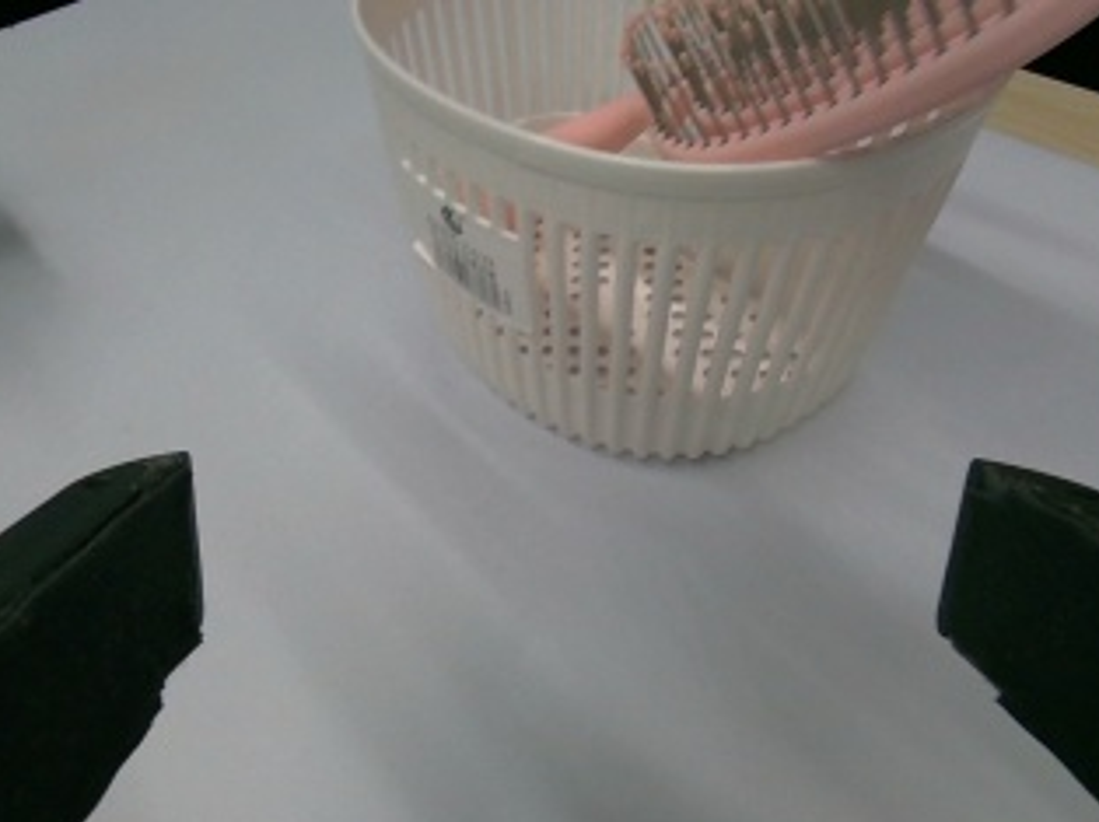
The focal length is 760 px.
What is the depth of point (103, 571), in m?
0.07
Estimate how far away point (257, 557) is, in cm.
21.1
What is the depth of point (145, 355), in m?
0.27
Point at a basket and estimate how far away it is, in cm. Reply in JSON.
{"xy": [659, 292], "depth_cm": 16.3}
